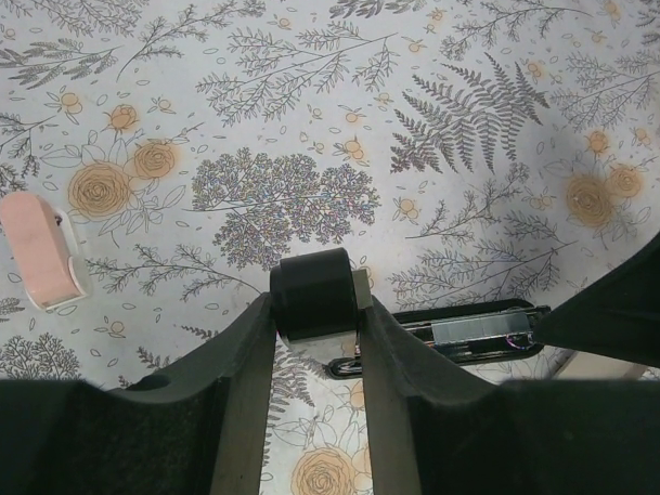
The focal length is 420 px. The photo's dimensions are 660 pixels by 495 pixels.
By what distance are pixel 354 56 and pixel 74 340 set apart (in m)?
0.286

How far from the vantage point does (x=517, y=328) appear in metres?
0.280

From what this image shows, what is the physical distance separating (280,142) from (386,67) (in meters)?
0.110

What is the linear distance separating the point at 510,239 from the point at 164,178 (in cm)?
25.5

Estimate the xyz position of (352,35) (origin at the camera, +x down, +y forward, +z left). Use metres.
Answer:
(-0.172, 0.341, -0.018)

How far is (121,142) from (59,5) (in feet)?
0.398

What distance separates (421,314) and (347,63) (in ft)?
0.667

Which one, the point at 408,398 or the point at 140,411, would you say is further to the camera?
the point at 408,398

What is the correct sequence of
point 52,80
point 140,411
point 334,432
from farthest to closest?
1. point 52,80
2. point 334,432
3. point 140,411

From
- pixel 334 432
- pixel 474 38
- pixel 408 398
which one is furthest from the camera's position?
pixel 474 38

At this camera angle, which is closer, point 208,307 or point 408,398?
point 408,398

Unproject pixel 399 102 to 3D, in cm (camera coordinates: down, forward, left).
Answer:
(-11.4, 33.2, -5.5)

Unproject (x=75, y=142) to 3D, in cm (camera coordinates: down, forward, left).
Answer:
(-7.2, 28.5, 17.4)

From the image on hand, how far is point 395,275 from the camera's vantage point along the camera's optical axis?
296mm

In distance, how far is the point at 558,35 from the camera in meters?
0.376

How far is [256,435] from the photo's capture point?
10.5cm

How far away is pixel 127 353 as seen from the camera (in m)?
0.257

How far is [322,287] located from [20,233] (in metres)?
0.198

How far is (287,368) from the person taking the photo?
26.9cm

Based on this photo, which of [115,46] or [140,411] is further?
[115,46]

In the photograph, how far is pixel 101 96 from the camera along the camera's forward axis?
296mm

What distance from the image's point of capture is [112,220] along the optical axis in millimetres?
276

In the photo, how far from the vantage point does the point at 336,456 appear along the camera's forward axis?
26.1 centimetres
